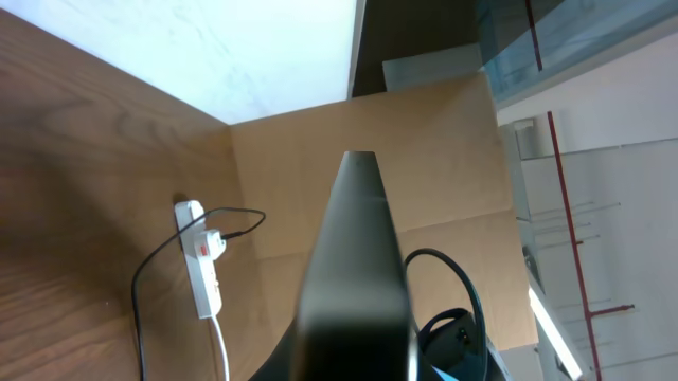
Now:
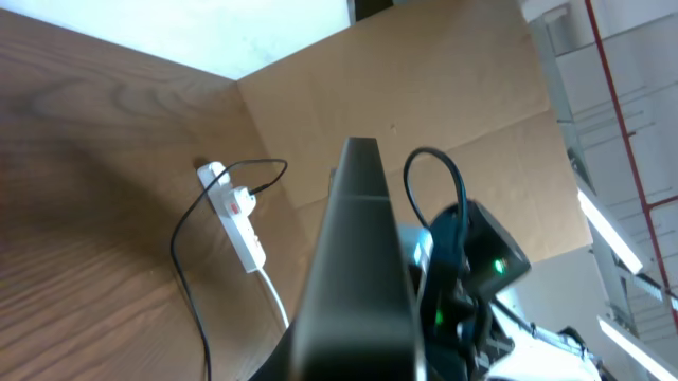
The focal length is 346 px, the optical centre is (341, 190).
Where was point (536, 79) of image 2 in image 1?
[502, 181]
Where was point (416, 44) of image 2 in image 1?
[402, 129]
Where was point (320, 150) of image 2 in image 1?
[296, 206]
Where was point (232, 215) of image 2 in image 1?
[199, 256]
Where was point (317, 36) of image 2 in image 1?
[315, 103]
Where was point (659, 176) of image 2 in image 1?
[601, 286]
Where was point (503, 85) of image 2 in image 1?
[473, 179]
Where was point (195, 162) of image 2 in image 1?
[174, 197]
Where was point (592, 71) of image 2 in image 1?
[550, 179]
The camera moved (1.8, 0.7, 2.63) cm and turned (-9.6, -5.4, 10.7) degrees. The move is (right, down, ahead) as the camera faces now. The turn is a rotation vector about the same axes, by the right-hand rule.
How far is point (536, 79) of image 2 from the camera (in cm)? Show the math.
Match in image 1: (502, 181)
Lens distortion: small
Corrected for the turn = (502, 181) rotated by (9.6, 5.4, -10.7) degrees = (538, 85)
Shift in y = 85 - 79 = 6 px, too small to triangulate
Depth ≈ 90.0 cm
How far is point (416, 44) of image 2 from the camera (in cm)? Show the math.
Match in image 1: (402, 129)
Lens distortion: small
Corrected for the turn = (402, 129) rotated by (9.6, 5.4, -10.7) degrees = (421, 51)
Shift in y = 51 - 44 = 7 px, too small to triangulate
Depth ≈ 91.2 cm
